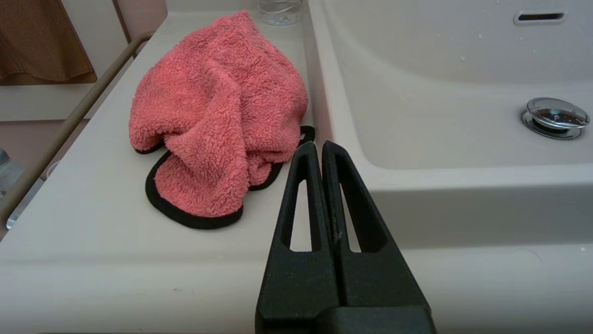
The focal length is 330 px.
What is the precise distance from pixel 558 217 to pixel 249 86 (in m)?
0.211

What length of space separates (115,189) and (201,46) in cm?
12.8

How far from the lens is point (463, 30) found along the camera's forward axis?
44.8cm

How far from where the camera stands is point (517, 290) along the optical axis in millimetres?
190

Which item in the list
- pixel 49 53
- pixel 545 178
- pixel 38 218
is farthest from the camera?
pixel 49 53

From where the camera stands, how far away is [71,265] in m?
0.194

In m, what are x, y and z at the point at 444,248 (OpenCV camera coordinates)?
(0.091, 0.050, 0.201)

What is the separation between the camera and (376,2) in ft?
1.428

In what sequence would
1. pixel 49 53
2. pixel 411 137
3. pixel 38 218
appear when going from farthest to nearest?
pixel 49 53 → pixel 411 137 → pixel 38 218

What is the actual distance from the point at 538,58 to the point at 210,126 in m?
0.485

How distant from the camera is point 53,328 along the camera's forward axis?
0.177 m

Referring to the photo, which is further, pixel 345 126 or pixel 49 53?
pixel 49 53

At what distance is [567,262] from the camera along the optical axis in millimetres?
196

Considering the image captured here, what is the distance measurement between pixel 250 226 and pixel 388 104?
28.2 centimetres

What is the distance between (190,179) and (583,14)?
0.545m

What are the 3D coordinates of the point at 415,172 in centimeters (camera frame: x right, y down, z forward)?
(6.4, 0.3, 17.7)

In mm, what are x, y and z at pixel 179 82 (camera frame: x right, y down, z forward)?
(-90, -64, 247)

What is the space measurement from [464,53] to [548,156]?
7.10 inches

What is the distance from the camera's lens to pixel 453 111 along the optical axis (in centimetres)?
43.0

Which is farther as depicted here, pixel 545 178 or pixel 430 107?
pixel 430 107

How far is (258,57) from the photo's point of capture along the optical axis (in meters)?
0.244

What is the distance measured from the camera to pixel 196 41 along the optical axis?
0.254m

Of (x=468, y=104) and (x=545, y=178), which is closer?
(x=545, y=178)
